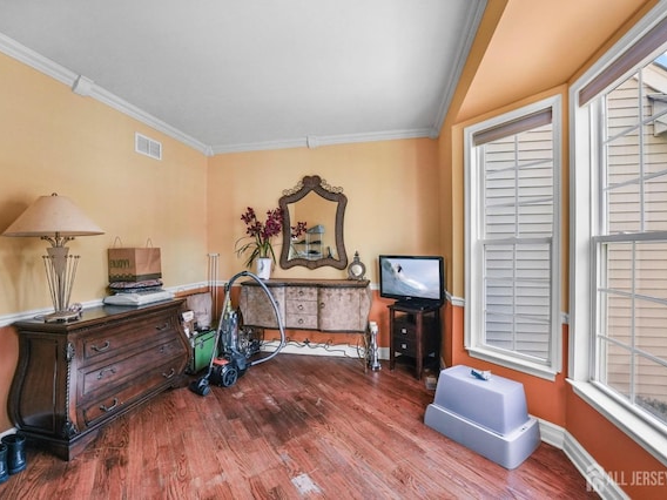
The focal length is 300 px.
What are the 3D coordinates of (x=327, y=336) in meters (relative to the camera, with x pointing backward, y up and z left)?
(-3.73, -1.09, 0.08)

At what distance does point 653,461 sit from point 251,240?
3785 millimetres

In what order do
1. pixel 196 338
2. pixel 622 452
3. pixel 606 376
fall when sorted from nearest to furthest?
pixel 622 452 → pixel 606 376 → pixel 196 338

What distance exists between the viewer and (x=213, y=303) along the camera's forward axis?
3974mm

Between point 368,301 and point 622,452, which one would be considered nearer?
point 622,452

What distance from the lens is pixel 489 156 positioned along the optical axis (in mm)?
2498

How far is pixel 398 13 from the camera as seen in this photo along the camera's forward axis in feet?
5.72

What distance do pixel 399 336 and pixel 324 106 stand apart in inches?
97.3

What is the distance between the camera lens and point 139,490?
5.30 ft

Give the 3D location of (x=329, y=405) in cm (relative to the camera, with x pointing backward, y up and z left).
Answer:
(-249, -131, 3)

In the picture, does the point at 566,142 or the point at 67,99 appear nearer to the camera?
the point at 566,142

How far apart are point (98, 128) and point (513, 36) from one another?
3.20 m

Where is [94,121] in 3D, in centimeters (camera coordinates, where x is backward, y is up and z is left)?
(-259, 112, 208)

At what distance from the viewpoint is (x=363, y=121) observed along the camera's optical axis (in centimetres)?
324

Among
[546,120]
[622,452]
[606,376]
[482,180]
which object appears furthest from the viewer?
[482,180]

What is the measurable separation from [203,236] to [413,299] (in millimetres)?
2851

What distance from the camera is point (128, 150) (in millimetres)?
2914

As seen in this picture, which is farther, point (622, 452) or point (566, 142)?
point (566, 142)

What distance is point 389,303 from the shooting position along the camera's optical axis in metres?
3.56

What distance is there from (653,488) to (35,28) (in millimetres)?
4107

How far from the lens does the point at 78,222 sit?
1.98m

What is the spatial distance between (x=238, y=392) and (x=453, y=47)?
3259mm

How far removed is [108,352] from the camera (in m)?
2.10
